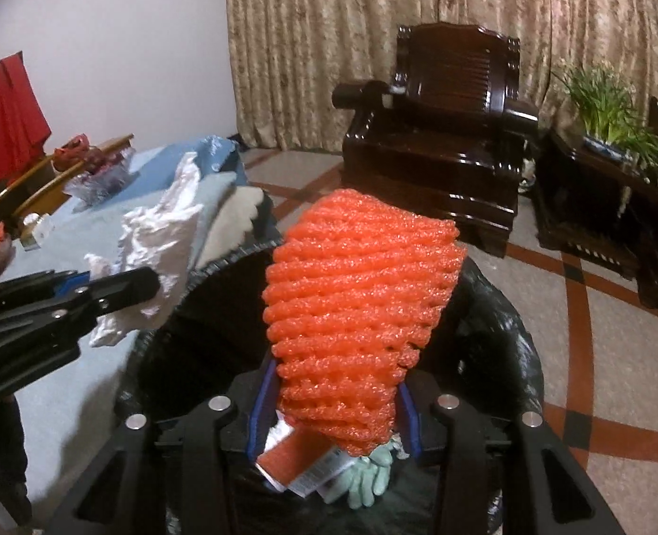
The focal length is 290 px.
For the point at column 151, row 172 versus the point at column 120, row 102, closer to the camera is the point at column 151, row 172.
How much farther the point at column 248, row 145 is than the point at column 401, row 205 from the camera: 1.270 m.
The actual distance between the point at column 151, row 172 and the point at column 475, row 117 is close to 1.471 m.
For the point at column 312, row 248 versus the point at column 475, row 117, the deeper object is the point at column 475, row 117.
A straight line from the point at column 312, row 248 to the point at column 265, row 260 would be 0.208 m long.
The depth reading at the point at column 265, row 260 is 0.307 m.
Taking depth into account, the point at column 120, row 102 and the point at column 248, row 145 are 1.304 m apart.
